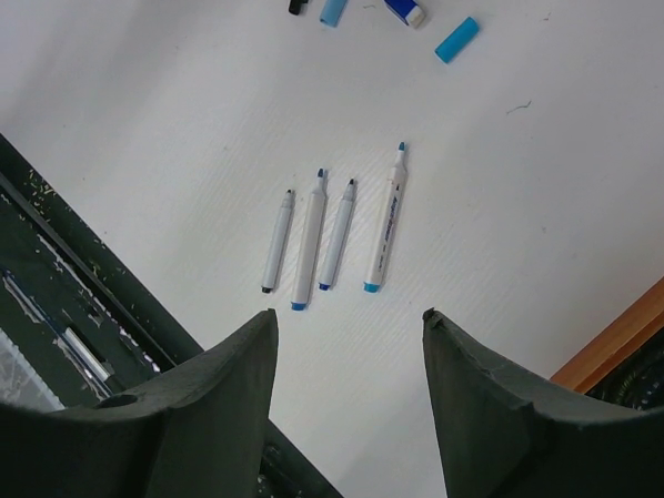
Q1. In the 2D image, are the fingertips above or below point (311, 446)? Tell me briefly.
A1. In the 2D image, the fingertips are above point (311, 446).

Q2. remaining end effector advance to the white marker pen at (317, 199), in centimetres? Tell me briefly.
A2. 16.8 centimetres from the fingertips.

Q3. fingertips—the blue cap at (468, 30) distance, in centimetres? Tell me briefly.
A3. About 24.0 centimetres straight-line.

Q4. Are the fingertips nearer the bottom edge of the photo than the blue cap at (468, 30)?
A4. Yes.

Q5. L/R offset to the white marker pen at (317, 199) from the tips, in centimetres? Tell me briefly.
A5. 2.7 centimetres left, approximately.

